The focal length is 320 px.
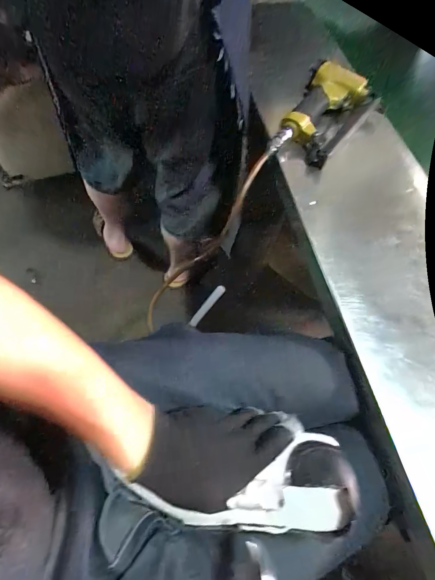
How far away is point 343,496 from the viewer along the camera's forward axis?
0.279 m

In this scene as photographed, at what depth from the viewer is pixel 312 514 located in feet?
0.969

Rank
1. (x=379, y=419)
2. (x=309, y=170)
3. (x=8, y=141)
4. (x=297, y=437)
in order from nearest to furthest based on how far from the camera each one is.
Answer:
1. (x=297, y=437)
2. (x=379, y=419)
3. (x=309, y=170)
4. (x=8, y=141)

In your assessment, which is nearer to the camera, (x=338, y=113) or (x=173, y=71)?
(x=173, y=71)

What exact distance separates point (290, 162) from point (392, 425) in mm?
405

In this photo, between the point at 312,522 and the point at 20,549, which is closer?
the point at 20,549

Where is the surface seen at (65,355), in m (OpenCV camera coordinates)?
(-0.125, 0.054, 0.263)

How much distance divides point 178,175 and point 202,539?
58.8 cm

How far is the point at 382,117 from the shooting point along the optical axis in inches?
22.34

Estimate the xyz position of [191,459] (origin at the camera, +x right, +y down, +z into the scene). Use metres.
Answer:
(-0.024, 0.160, 0.301)

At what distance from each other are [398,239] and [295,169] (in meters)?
0.192

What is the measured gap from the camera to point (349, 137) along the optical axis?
0.522 metres

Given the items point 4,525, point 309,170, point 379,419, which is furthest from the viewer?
point 309,170

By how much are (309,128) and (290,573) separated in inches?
22.43

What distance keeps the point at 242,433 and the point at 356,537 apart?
6.52 inches

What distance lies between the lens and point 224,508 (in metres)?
0.288

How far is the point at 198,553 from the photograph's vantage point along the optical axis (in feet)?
1.012

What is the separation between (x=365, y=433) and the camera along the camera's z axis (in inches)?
14.60

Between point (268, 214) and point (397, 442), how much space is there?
0.342 m

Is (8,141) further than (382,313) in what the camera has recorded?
Yes

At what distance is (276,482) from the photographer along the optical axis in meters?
0.295

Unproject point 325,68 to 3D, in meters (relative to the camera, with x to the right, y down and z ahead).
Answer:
(0.185, -0.380, 0.548)

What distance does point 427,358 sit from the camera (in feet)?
1.196
